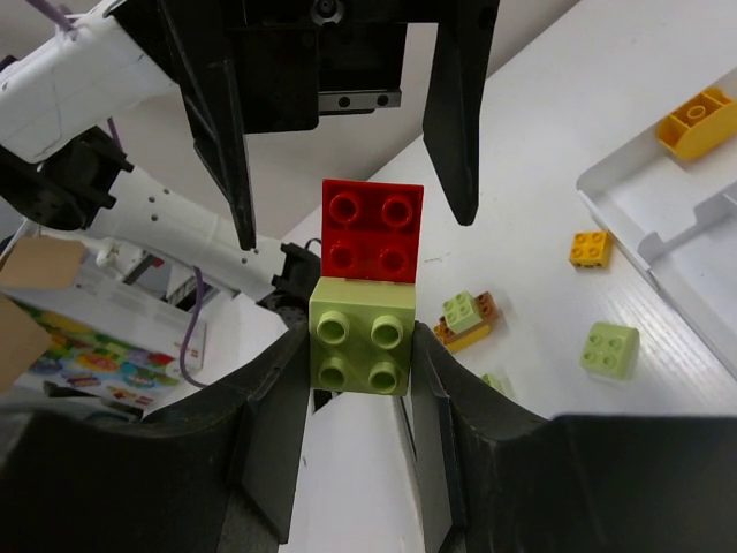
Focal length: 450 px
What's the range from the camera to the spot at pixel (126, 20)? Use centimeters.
26.6 centimeters from the camera.

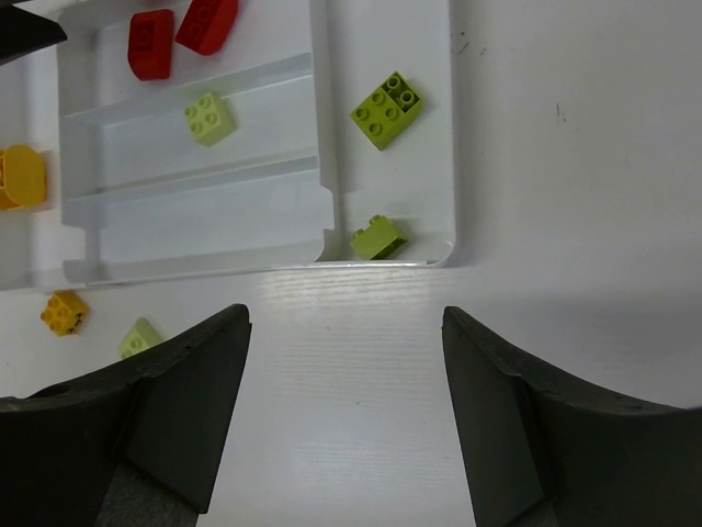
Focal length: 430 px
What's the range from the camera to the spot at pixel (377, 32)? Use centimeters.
33.9 centimeters from the camera.

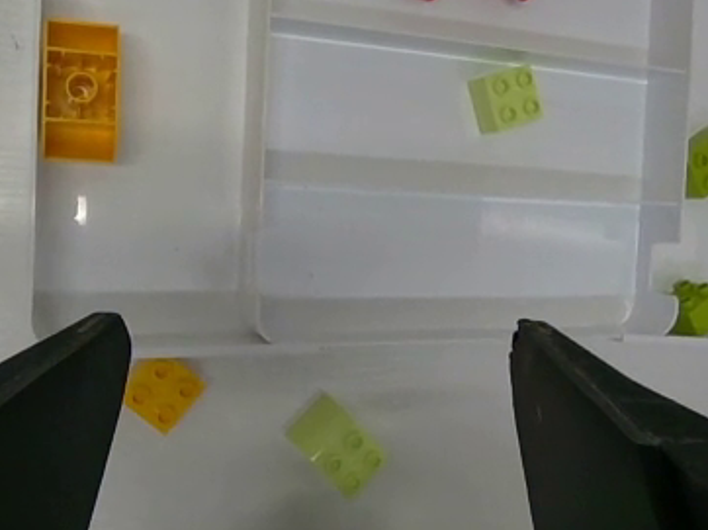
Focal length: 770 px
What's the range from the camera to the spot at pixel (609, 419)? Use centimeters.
9.3 centimeters from the camera.

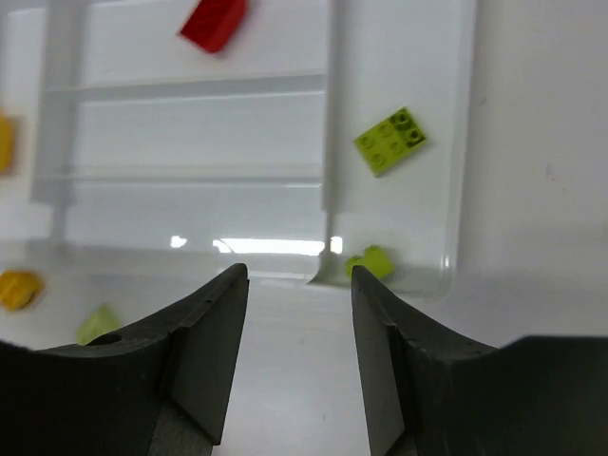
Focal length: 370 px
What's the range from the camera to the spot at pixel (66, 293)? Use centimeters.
35.4 centimeters from the camera.

